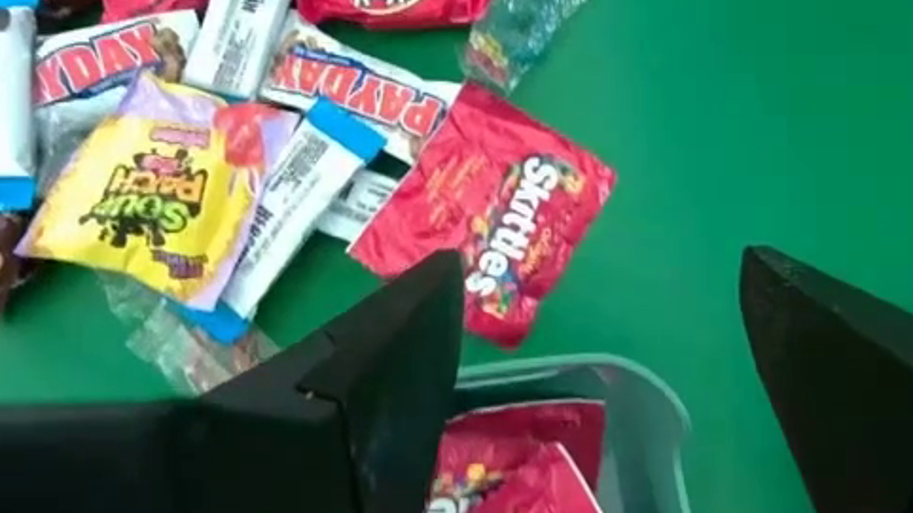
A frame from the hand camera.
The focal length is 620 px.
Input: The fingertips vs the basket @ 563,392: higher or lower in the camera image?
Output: The fingertips are higher in the camera image.
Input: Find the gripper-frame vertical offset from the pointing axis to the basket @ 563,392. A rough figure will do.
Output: The gripper should go 0.09 metres down.
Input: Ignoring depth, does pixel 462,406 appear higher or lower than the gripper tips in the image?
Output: In the image, pixel 462,406 appears lower than the gripper tips.
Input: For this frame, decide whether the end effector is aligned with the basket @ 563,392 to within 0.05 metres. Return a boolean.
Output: false
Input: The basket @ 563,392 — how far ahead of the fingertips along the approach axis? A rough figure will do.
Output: Estimated 0.08 metres.
